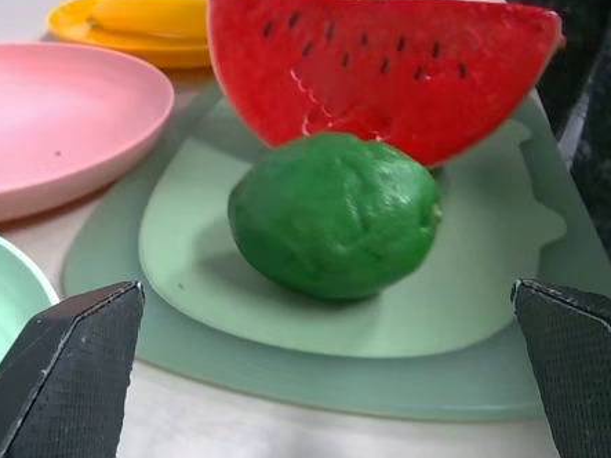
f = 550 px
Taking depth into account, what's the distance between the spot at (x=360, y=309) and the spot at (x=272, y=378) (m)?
Close to 0.041 m.
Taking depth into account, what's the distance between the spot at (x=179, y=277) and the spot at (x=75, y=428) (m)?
Close to 0.126 m.
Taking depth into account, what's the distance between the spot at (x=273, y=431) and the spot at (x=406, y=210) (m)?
Close to 0.074 m.
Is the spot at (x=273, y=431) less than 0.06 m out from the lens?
Nope.
